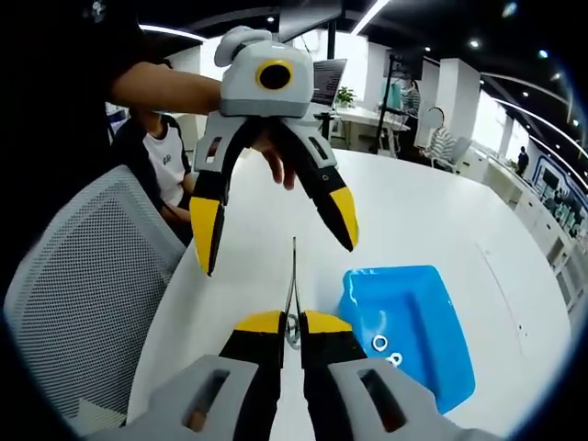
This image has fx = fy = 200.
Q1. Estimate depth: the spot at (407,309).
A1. I'd say 7.8 inches.

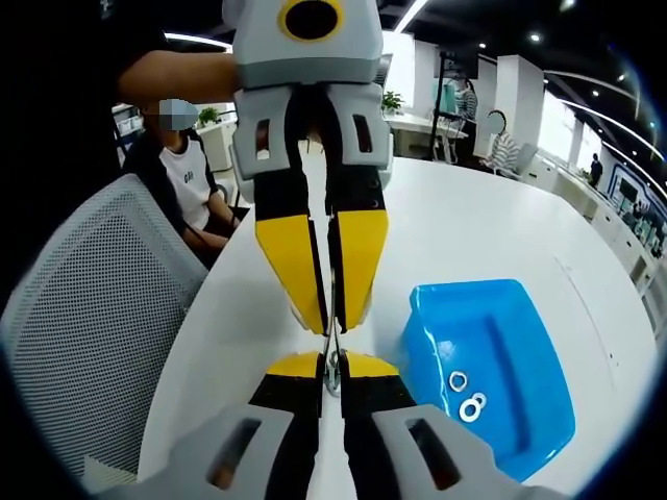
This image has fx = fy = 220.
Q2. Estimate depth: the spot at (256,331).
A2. I'd say 7.2 inches.

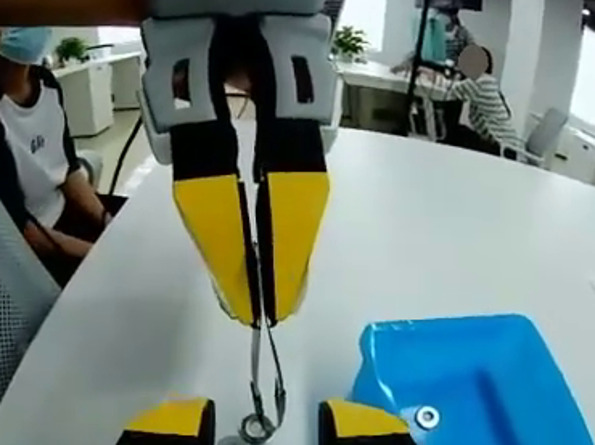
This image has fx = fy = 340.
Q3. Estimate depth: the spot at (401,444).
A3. I'd say 2.9 inches.

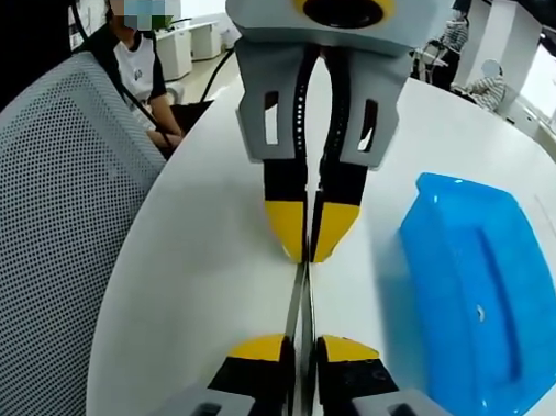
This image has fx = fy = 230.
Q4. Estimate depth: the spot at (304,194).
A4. I'd say 4.7 inches.

